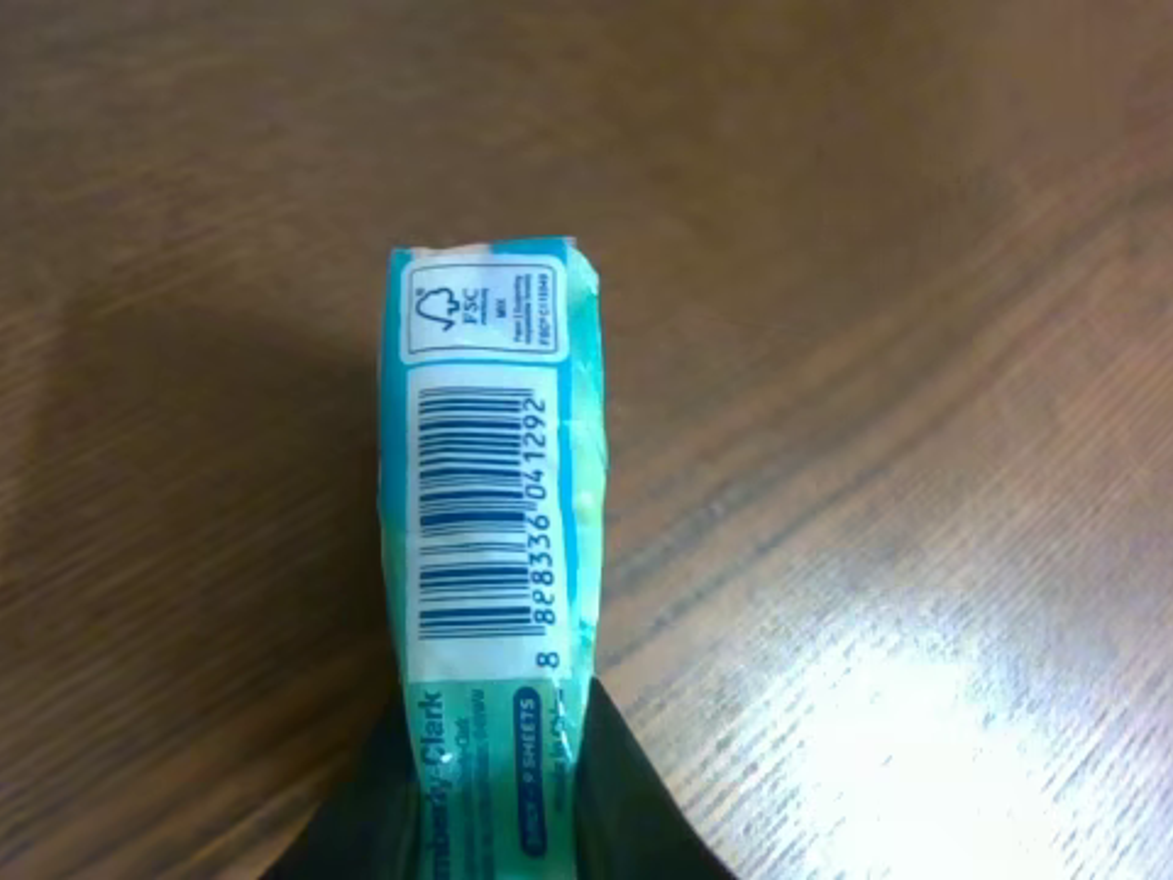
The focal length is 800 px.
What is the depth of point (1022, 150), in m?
0.21
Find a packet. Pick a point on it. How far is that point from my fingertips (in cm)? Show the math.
Where the fingertips would meet: pixel (497, 722), depth ≈ 9.5 cm
Packet: pixel (489, 365), depth ≈ 8.6 cm
Ahead = object depth - fingertip depth = 8.6 - 9.5 = -0.9 cm
Right of the fingertips ≈ -0.1 cm
Down from the fingertips ≈ -4.2 cm
Total distance = √(ahead² + right² + down²) = √((-0.9)² + (-0.1)² + (-4.2)²) = 4.3 cm
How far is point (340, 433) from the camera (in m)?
0.14
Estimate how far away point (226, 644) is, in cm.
12.3
